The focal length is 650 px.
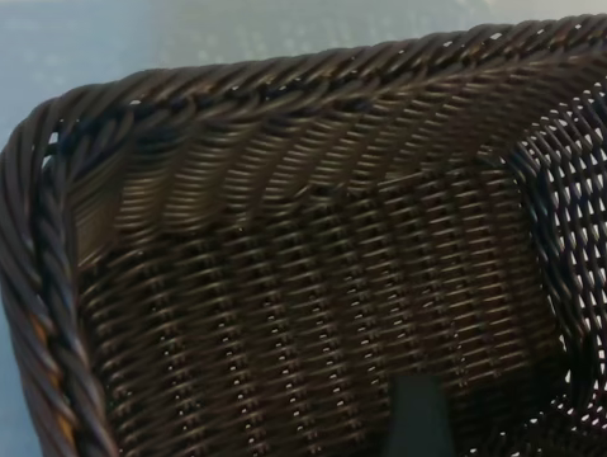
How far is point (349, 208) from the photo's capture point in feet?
0.620

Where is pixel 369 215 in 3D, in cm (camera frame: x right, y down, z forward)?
(1.9, -0.4, 19.2)

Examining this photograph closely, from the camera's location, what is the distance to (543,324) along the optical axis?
21.6cm

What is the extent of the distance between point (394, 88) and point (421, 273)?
0.073m

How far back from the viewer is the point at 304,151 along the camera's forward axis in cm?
16.1

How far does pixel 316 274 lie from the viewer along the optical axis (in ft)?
0.608

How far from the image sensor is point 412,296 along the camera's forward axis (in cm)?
19.7

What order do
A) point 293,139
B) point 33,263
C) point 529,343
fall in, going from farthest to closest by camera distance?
1. point 529,343
2. point 293,139
3. point 33,263

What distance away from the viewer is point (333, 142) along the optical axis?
0.161 meters

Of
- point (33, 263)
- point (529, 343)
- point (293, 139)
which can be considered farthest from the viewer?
point (529, 343)

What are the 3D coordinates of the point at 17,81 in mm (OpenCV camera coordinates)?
(-72, -37, 164)

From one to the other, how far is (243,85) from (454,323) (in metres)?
0.110

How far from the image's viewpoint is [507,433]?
0.681ft

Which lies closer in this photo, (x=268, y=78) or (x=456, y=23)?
(x=268, y=78)

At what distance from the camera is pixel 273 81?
0.431ft

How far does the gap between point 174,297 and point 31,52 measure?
0.236 feet

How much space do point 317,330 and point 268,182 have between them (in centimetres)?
4.5

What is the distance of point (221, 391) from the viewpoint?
173 mm

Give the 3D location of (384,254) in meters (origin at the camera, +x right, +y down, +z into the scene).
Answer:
(0.024, 0.008, 0.194)

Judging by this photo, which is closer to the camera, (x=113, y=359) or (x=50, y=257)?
(x=50, y=257)

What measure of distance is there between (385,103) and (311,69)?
26 millimetres
